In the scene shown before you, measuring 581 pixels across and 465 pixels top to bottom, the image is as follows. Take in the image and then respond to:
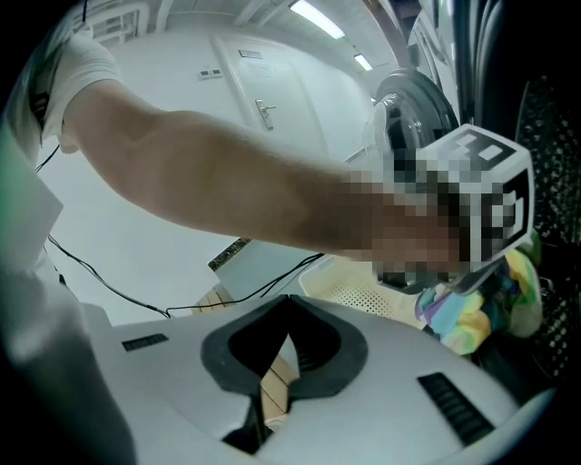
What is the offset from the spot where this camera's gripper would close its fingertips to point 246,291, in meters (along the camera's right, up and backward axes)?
(-0.262, -0.322, -0.639)

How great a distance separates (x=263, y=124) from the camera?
1.15 meters

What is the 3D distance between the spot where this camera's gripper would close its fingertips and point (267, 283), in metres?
0.70

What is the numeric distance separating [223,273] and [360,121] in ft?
14.75

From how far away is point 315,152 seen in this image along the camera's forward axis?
172.4 cm

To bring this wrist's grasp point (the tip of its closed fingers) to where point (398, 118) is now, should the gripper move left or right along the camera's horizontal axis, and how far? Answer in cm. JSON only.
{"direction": "right", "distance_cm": 30.0}

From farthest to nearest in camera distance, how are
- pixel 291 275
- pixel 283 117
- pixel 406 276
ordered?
pixel 283 117, pixel 291 275, pixel 406 276

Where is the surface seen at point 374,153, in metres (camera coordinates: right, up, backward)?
(1.799, 1.610, -2.487)

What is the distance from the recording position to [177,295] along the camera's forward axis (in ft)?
2.63

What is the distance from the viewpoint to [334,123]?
2.01 meters

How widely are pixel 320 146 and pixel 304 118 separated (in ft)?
1.51

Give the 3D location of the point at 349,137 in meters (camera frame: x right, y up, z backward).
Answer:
(1.245, 1.933, -2.476)

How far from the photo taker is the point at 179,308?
2.642ft

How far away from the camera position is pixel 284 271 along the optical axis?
2.541 feet

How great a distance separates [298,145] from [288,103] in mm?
547

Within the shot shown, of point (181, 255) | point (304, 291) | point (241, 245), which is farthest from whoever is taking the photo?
point (241, 245)

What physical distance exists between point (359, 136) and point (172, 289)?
429.4 cm

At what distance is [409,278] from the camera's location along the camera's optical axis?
117mm

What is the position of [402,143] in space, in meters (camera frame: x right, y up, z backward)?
(0.299, 0.226, -0.272)

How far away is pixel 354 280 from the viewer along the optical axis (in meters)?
0.54

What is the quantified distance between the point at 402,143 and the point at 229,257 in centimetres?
125.4

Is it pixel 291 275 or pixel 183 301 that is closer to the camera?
pixel 291 275

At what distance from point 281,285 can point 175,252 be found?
0.80 meters

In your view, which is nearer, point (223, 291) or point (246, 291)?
point (246, 291)

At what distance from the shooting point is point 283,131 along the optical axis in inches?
52.15

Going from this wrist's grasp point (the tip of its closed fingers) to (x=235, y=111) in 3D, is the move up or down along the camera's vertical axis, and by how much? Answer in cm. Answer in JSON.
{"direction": "up", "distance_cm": 108.4}

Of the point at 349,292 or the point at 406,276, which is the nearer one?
the point at 406,276
